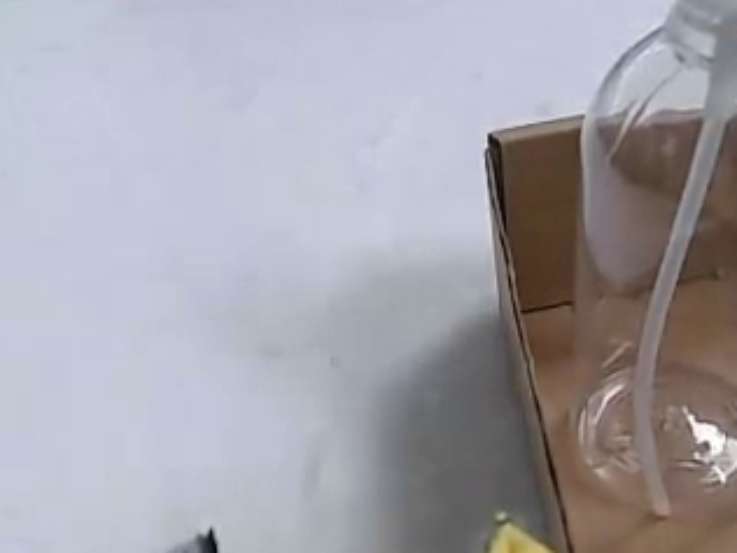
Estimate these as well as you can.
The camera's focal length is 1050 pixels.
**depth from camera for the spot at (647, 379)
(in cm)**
About 23.1 cm

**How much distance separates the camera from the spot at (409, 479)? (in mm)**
About 292 mm

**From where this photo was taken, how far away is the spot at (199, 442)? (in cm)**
About 31.2 cm

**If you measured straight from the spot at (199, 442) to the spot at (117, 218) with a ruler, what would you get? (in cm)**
About 11.5 cm

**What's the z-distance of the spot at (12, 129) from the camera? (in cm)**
About 44.1 cm

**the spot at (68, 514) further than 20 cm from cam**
Yes

